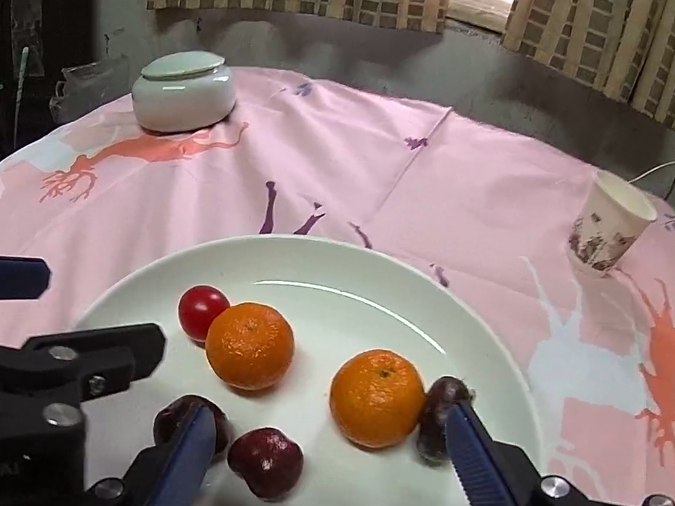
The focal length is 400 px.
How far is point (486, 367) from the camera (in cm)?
20.9
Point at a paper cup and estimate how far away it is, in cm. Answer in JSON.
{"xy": [607, 222], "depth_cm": 28.2}
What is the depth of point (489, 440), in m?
0.09
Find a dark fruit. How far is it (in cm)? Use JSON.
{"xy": [439, 399], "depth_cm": 17.4}
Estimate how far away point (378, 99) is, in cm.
53.7
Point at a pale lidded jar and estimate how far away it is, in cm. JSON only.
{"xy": [183, 92], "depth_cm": 40.0}
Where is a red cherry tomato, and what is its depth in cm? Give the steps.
Position in the image: (202, 305)
Endpoints: (184, 331), (215, 287)
Span in the image = √((215 − 184)² + (331 − 287)²) = 54 px
Real span ≈ 3.0 cm
Distance = focal length × real span ÷ span in the image = 400 × 3.0 ÷ 54 = 22.2 cm
